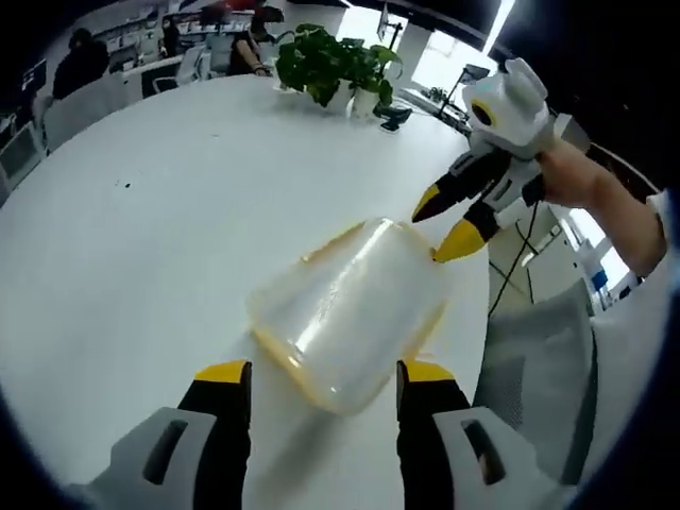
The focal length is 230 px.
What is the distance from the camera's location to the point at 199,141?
1.101 feet

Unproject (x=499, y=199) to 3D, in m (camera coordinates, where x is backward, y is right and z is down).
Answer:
(-0.152, 0.143, -0.051)

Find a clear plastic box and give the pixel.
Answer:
(349, 310)

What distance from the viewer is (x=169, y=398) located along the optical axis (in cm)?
12.5

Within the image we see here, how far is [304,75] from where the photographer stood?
43.6 centimetres

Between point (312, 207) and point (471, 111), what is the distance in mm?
232

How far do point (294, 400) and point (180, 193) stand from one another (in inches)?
11.54

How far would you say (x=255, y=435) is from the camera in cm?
13.4

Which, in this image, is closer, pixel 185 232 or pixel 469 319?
pixel 185 232

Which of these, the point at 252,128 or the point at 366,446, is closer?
the point at 366,446

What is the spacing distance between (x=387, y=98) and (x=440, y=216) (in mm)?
420

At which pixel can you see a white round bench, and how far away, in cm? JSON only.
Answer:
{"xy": [159, 265], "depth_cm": 19.1}

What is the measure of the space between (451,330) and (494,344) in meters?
0.113

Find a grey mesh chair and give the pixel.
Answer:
(531, 372)

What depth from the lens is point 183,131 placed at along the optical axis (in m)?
0.349

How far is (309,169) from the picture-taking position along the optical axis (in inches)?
14.12

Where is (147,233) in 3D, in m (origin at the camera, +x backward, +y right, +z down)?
(-0.204, -0.231, -0.030)

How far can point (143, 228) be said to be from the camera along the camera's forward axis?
0.205 meters

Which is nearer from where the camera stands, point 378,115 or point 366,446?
point 366,446

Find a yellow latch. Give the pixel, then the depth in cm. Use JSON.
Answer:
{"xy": [320, 248], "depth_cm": 26.4}

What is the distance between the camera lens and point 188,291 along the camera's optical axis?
0.188 m
